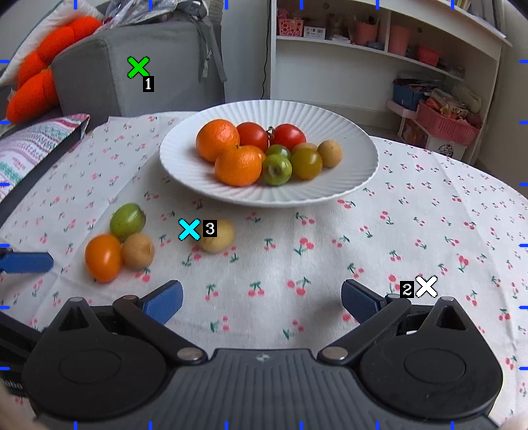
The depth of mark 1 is 0.382 metres.
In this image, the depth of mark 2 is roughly 0.154 metres.
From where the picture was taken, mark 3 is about 0.198 metres away.
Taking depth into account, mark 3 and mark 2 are 0.196 metres apart.
